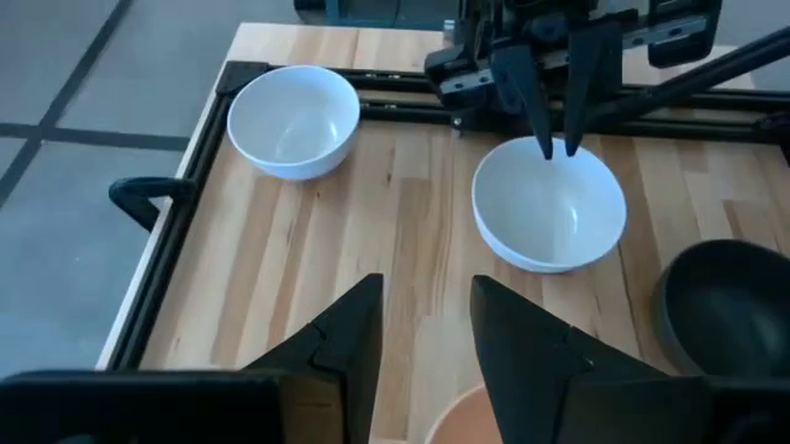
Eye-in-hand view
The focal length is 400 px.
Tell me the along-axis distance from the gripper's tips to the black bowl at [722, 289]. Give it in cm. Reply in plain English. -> Around 25.9 cm to go.
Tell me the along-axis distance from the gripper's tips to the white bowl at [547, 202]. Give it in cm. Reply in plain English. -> Around 34.9 cm to go.
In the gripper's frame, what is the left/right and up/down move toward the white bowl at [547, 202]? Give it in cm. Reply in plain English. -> To line the gripper up with the white bowl at [547, 202] in its own frame, it should move 16.2 cm to the right and 7.8 cm down.
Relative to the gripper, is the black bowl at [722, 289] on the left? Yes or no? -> No.
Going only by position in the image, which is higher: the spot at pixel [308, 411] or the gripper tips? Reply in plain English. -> The gripper tips are higher in the image.
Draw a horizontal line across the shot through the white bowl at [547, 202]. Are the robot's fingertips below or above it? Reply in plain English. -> The robot's fingertips appear below the white bowl at [547, 202] in the shot.
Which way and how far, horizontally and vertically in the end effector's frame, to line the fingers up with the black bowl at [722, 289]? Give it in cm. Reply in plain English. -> The sideways and vertical offset from the gripper's axis to the black bowl at [722, 289] is 31.8 cm to the right and 14.2 cm down.
